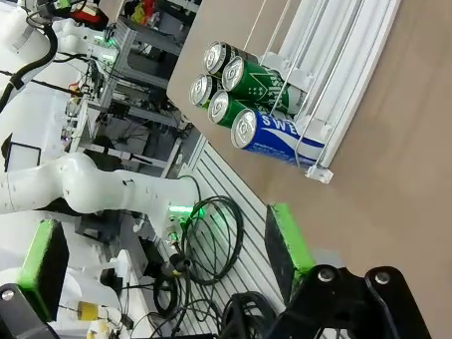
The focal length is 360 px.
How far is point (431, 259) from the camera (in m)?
0.310
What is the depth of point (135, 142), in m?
3.582
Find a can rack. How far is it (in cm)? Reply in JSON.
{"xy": [330, 53], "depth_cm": 52.5}
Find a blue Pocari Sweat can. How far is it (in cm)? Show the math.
Pixel: (258, 133)
Endpoints: (272, 157), (283, 120)
Size in pixels = √((283 − 272)² + (157 − 120)²) = 39 px
Real size ≈ 5.0 cm
Depth = focal length × real size / size in pixels = 360 × 5.0 / 39 = 46.2 cm
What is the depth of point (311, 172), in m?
0.476
